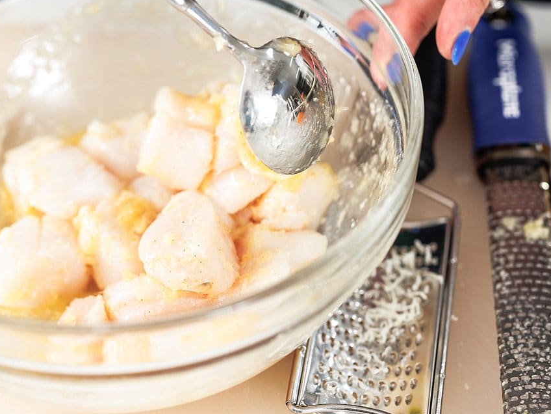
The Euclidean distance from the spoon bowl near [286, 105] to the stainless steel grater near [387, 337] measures 109 mm.
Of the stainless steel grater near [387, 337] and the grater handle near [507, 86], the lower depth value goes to the stainless steel grater.
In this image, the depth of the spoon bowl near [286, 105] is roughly 475 mm.
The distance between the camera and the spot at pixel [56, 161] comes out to 522 mm.
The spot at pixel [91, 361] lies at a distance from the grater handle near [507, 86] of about 281 mm.
